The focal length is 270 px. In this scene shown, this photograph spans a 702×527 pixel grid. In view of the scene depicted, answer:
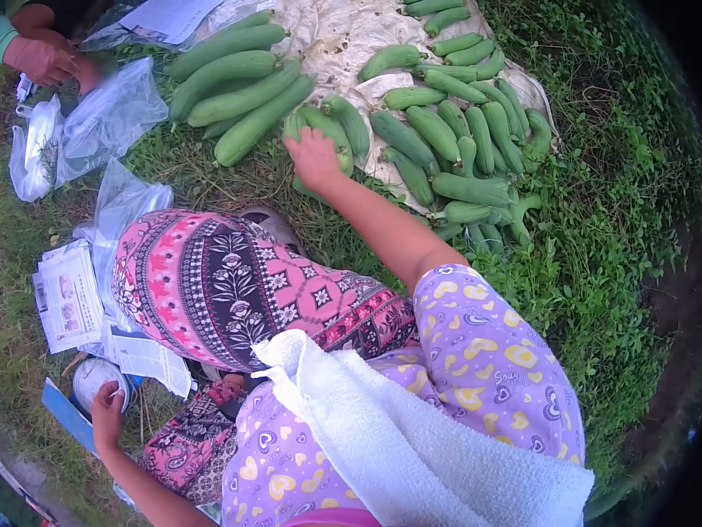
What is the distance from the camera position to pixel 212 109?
16.83 inches

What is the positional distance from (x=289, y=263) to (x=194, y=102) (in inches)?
18.08

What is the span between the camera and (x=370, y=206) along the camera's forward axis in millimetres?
381

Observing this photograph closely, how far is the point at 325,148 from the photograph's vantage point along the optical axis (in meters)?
0.44

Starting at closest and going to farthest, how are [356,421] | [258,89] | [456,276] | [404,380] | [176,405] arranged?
[356,421], [404,380], [456,276], [258,89], [176,405]

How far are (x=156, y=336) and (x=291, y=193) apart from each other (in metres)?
0.48

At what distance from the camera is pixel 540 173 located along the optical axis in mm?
627

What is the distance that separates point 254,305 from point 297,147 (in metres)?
0.34

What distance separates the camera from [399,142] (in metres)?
0.53

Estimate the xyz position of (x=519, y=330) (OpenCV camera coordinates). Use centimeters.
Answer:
(13.5, 5.1, 17.8)

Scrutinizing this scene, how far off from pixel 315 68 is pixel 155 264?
57.4cm

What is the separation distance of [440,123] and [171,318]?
23.40 inches

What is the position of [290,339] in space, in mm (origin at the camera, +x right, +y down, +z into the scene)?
(-50, 65, 219)

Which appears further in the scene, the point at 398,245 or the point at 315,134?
the point at 315,134

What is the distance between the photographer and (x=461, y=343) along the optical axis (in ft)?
0.61

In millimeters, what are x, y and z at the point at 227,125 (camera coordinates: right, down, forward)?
(-267, -311, 496)

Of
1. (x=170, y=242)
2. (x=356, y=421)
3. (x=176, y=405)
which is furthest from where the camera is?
(x=176, y=405)

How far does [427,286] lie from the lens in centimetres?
27.7

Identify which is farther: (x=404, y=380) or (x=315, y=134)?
(x=315, y=134)

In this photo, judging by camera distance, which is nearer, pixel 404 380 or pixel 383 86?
pixel 404 380

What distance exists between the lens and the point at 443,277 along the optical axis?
0.27 meters

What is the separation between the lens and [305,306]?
0.802 ft

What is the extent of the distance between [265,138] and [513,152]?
2.007 feet
